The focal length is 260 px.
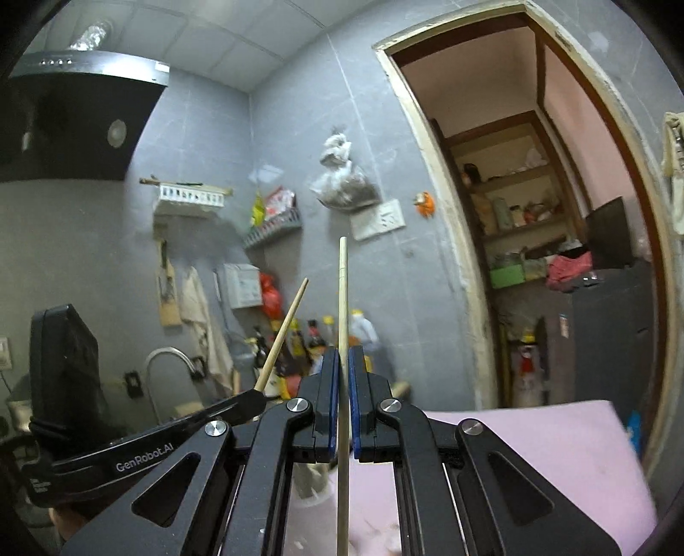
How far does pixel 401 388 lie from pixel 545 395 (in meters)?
1.234

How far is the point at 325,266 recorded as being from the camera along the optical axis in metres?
0.922

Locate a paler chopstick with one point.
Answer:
(342, 291)

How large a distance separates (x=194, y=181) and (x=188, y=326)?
0.563 meters

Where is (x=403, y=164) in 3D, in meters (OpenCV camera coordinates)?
(0.198, -0.371, 0.729)

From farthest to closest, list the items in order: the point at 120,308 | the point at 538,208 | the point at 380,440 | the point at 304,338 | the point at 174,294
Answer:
the point at 538,208 > the point at 304,338 > the point at 174,294 > the point at 120,308 > the point at 380,440

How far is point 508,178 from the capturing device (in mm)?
1532

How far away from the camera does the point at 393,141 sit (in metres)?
0.738

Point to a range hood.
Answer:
(64,111)

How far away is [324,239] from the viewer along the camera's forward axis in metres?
0.918

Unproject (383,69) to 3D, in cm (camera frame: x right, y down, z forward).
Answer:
(16.4, -80.7, 72.6)

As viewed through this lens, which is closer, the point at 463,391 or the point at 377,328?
the point at 463,391

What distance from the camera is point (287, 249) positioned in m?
1.028

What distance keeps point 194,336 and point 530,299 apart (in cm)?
200.7

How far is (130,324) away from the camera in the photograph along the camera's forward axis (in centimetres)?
60.6

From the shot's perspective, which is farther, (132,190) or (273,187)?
(273,187)

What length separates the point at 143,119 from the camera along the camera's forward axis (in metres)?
0.430

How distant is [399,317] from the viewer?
770 mm

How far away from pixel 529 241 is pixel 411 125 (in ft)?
4.630
